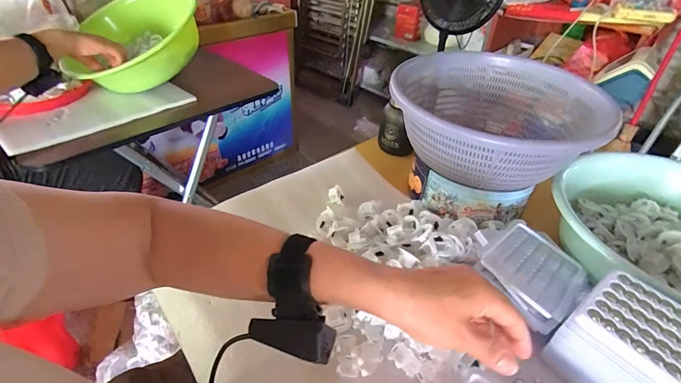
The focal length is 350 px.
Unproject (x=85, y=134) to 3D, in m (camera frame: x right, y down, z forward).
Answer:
(-0.520, -0.115, 0.719)

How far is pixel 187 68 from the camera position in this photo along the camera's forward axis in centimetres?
88.1

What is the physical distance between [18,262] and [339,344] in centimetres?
27.4

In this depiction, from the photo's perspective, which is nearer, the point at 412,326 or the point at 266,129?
the point at 412,326

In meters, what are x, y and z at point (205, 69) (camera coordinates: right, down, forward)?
(-0.356, -0.321, 0.931)

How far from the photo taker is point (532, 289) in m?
0.375

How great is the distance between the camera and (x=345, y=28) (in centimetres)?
212.3

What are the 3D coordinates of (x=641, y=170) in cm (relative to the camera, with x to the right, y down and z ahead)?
(44.2, -3.0, 51.8)

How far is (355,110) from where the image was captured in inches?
96.19

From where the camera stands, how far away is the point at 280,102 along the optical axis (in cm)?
170.7

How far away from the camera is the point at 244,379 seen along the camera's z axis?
1.130 feet

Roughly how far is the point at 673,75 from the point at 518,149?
6.592ft

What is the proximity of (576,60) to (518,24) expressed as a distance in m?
0.317

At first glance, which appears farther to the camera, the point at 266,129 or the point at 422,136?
the point at 266,129

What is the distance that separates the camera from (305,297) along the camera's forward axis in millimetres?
288

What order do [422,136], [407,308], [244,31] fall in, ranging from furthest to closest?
[244,31] > [422,136] > [407,308]

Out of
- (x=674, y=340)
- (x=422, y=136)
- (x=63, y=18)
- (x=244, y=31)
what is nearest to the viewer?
(x=674, y=340)

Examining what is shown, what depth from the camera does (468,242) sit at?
43.4cm

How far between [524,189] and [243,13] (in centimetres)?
144.5

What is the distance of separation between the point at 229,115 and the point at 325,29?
3.684 feet

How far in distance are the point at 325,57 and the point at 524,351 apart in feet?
7.439

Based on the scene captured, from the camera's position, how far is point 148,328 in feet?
2.761

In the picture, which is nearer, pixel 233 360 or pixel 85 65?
pixel 233 360
